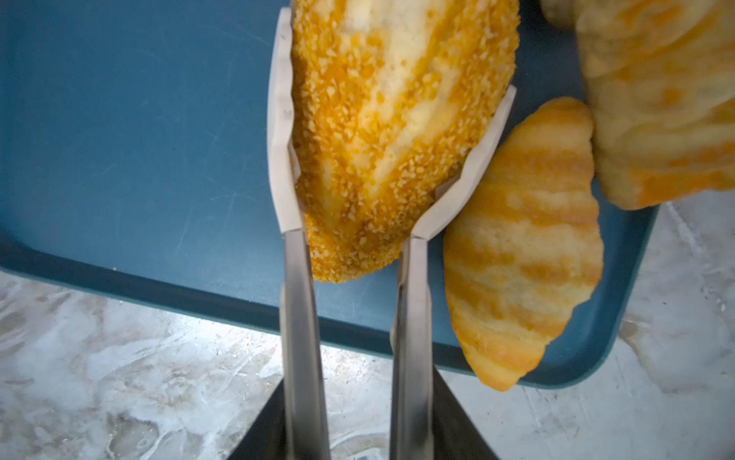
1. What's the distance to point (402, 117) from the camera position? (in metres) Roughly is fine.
about 0.08 m
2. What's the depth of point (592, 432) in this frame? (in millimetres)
about 176 mm
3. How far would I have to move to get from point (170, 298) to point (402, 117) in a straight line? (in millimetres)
about 161 mm
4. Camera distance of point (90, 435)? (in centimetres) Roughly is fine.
about 17 cm
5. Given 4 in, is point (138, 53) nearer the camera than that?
no
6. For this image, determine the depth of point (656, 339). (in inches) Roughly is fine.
about 7 in
